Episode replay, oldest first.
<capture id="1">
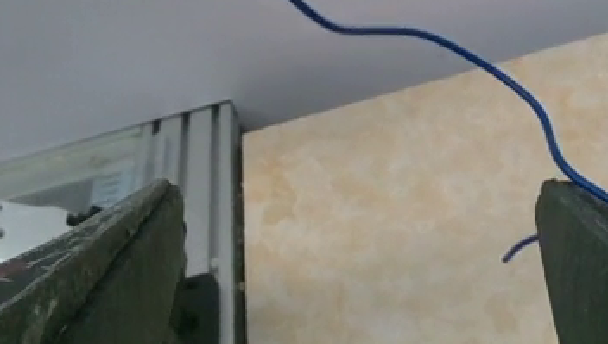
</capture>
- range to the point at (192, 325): 54 centimeters
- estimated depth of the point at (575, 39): 71 centimeters
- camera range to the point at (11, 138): 74 centimeters
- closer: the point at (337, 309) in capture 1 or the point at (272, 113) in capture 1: The point at (337, 309) in capture 1
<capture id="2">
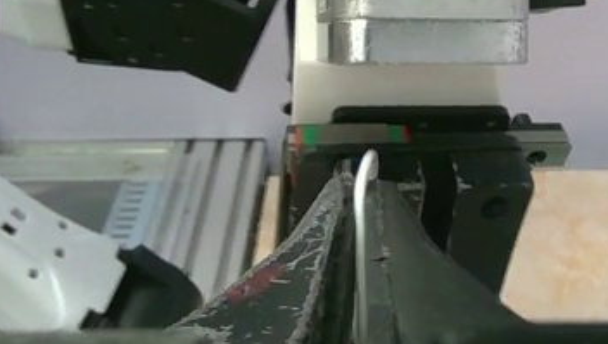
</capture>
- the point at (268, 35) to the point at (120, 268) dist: 31 centimeters
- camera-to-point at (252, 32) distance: 26 centimeters
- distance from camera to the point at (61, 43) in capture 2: 29 centimeters
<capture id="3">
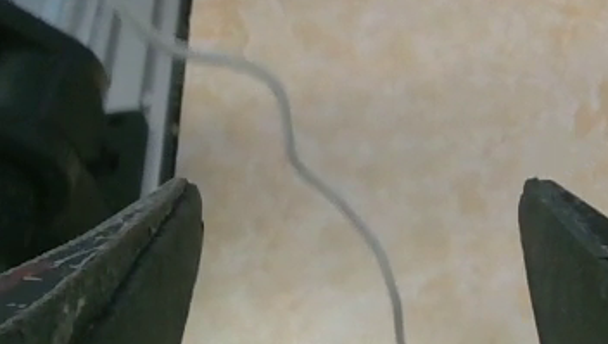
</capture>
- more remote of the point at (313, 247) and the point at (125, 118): The point at (125, 118)
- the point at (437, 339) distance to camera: 37 centimeters
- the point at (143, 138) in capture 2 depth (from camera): 78 centimeters
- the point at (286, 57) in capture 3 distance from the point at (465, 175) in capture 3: 16 centimeters
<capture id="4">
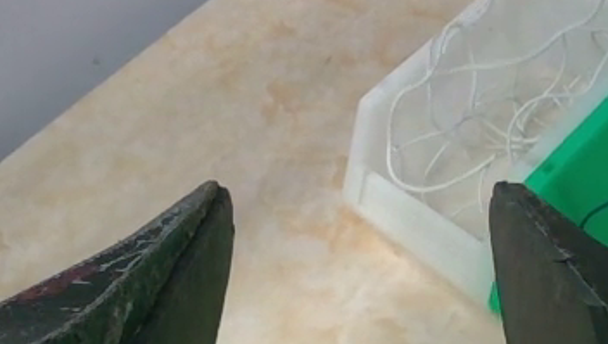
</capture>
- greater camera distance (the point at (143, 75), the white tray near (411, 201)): The point at (143, 75)
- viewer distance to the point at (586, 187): 35 centimeters
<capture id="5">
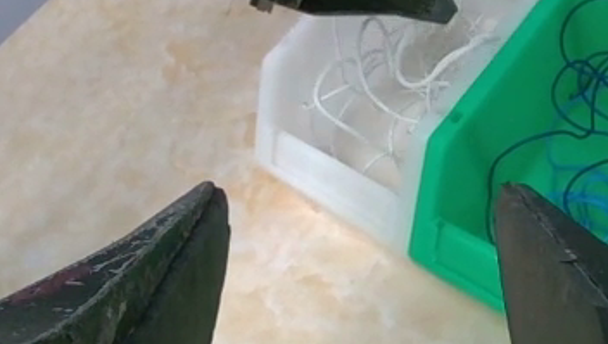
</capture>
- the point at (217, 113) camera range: 53 centimeters
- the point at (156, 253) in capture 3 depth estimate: 12 centimeters
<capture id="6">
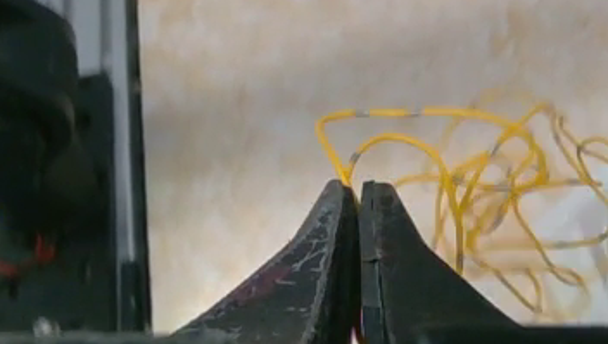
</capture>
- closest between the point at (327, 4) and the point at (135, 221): The point at (135, 221)
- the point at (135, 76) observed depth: 55 centimeters
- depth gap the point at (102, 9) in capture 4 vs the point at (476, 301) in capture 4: 35 centimeters
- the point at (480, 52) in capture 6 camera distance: 50 centimeters
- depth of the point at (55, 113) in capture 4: 77 centimeters
